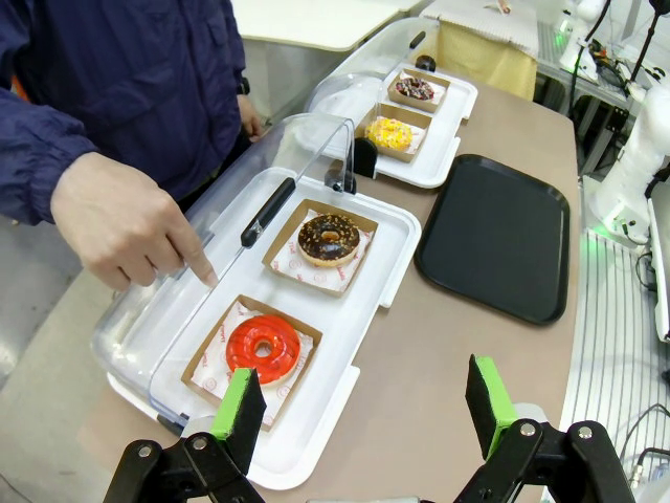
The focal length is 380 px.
how far away is the surface at x=529, y=348 from the surface at x=130, y=226
Use a full sentence.
Answer:
The direct distance between the surface at x=130, y=226 and the surface at x=529, y=348 works out to 531mm.
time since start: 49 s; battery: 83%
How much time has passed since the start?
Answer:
49 seconds have passed since the start.
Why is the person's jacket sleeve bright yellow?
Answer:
It isn't; the sleeve is navy blue.
Any idea how far the surface at x=334, y=471 is from the surface at x=428, y=215? Tell me briefly.
Answer:
Straight-line distance, the surface at x=334, y=471 to the surface at x=428, y=215: 442mm.
How far from the surface at x=523, y=419 is the red donut @ x=263, y=349? Use a full sentence.
Answer:
Measured in 3D, the distance from the red donut @ x=263, y=349 to the surface at x=523, y=419 is 426mm.
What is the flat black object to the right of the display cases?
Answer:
A black serving tray
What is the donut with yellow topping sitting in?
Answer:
A small cardboard box
